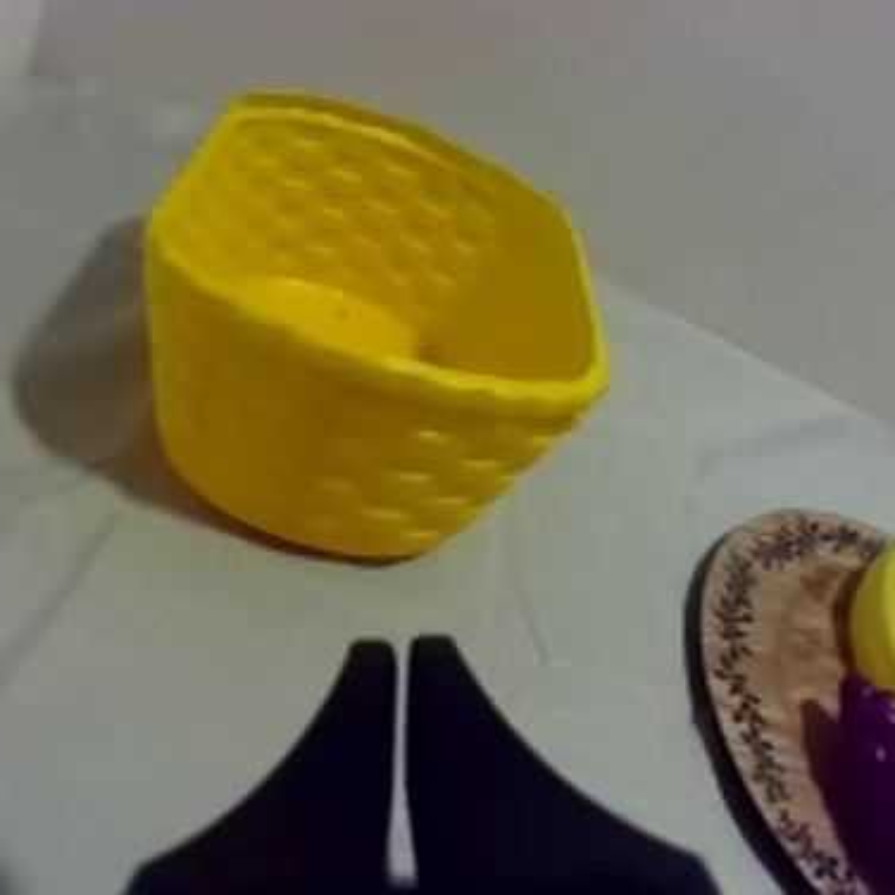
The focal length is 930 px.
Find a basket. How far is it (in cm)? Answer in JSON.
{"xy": [327, 274], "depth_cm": 52.9}
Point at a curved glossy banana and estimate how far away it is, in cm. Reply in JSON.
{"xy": [884, 627], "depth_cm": 42.8}
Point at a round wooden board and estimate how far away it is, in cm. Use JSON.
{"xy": [784, 567], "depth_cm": 47.5}
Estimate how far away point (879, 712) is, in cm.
36.7
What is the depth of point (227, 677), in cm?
33.3
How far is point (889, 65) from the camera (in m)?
0.54
